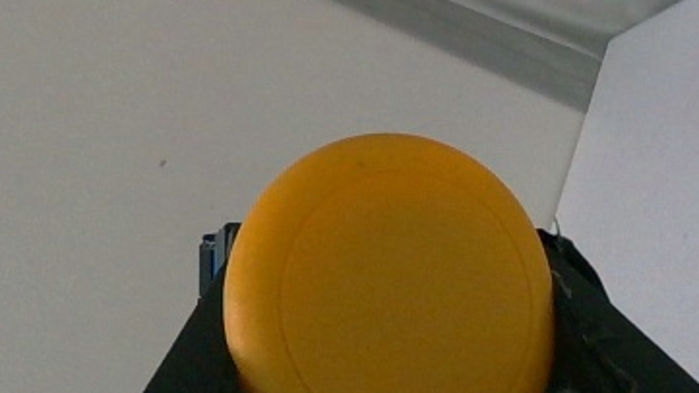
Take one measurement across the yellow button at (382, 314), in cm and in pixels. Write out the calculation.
Real size: about 3.5 cm
Endpoints: (225, 314), (550, 314)
Size in pixels = 550 - 225 = 325 px
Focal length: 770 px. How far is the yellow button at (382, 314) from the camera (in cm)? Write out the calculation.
Distance = focal length * real size / size in pixels = 770 * 3.5 / 325 = 8.3 cm
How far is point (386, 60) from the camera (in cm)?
87.1
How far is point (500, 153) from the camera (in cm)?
87.5
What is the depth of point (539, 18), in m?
0.869
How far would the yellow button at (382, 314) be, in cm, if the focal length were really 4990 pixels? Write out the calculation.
Distance = focal length * real size / size in pixels = 4990 * 3.5 / 325 = 53.7 cm
